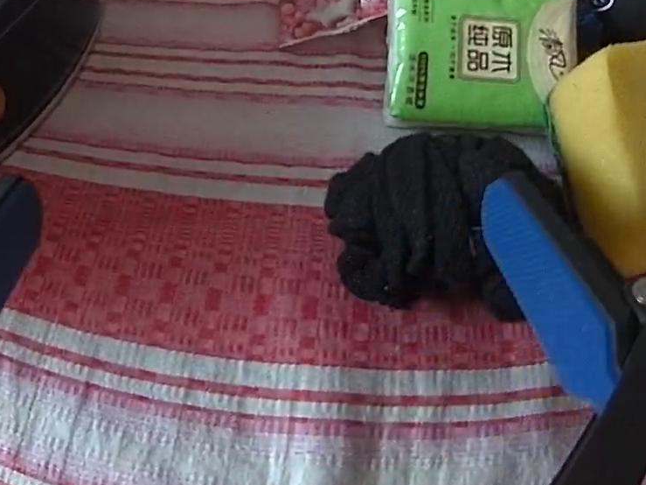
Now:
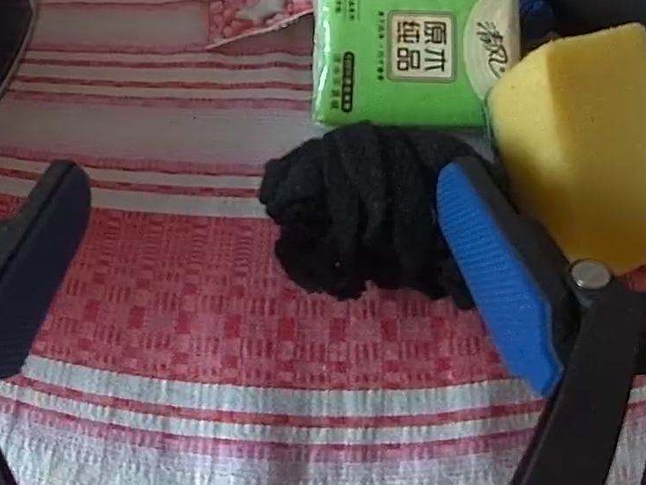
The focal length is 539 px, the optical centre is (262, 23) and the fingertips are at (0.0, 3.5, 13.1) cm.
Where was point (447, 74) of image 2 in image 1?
[512, 76]
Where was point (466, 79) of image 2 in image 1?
[529, 80]
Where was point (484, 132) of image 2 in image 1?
[545, 130]
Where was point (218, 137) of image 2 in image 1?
[292, 131]
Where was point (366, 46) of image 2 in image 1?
[439, 47]
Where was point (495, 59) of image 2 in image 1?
[555, 63]
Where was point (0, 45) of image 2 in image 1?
[71, 35]
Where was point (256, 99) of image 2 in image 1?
[327, 96]
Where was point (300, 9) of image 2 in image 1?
[368, 14]
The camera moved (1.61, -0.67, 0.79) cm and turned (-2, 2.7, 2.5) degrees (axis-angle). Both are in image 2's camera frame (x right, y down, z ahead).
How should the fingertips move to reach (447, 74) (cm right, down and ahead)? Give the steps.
Same point in image 1: (512, 76)
Lens distortion: too large to triangulate
Depth by eye ≈ 14.0 cm
Right of the camera ≈ 5.0 cm
Down from the camera ≈ 1.4 cm
Offset = (right, down, depth) − fingertips = (5.0, 1.4, 14.0) − (0.0, 3.5, 13.1) = (5.0, -2.1, 0.9) cm
Between the fingers? no
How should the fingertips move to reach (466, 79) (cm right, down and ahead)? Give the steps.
Same point in image 1: (529, 80)
Lens distortion: too large to triangulate
Depth by eye ≈ 13.9 cm
Right of the camera ≈ 5.6 cm
Down from the camera ≈ 1.5 cm
Offset = (right, down, depth) − fingertips = (5.6, 1.5, 13.9) − (0.0, 3.5, 13.1) = (5.6, -2.0, 0.8) cm
Between the fingers? no
